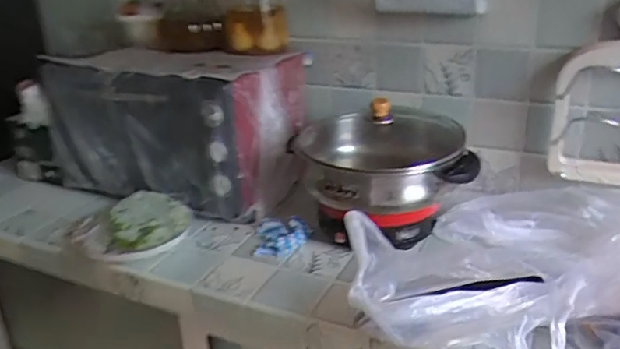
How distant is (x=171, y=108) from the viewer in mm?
1016

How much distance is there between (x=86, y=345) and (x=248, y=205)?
0.541 metres

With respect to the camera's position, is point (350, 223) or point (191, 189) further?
point (191, 189)

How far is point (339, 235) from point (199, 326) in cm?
28.9

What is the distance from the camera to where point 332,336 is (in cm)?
77.2

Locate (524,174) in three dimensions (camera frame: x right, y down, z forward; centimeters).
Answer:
(43.7, -0.1, 111.7)

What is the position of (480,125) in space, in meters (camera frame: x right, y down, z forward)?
(0.349, -0.102, 1.125)

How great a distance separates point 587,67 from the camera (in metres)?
0.974

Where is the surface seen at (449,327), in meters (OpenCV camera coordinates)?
(0.177, 0.193, 0.692)

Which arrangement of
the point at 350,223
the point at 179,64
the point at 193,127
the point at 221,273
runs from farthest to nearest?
1. the point at 179,64
2. the point at 193,127
3. the point at 221,273
4. the point at 350,223

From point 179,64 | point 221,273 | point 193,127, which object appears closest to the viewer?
point 221,273

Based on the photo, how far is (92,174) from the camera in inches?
46.08

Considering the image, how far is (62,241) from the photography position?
3.421ft

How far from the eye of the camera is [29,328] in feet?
4.331

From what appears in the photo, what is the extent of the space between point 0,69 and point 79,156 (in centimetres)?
31.5

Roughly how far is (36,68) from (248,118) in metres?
0.531

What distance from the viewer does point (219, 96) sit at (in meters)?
0.962

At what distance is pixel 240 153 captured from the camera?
103.5 cm

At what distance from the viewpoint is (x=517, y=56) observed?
3.395ft

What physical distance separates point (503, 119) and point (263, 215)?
1.707 ft

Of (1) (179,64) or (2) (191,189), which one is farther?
(1) (179,64)

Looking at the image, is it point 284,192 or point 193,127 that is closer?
point 193,127

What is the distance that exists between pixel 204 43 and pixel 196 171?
0.372m
